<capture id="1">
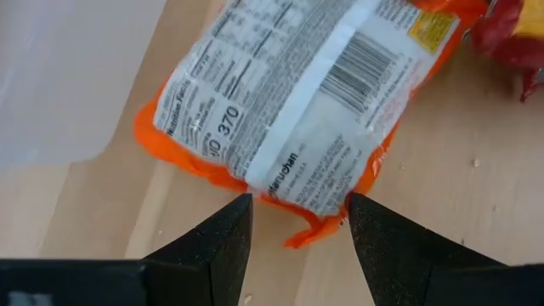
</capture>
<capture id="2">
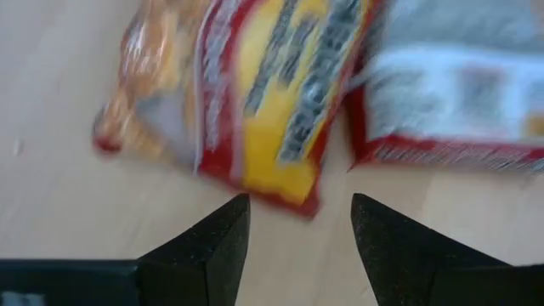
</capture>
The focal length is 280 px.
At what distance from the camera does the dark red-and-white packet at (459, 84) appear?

14.3 cm

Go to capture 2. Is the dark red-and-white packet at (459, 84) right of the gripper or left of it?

right

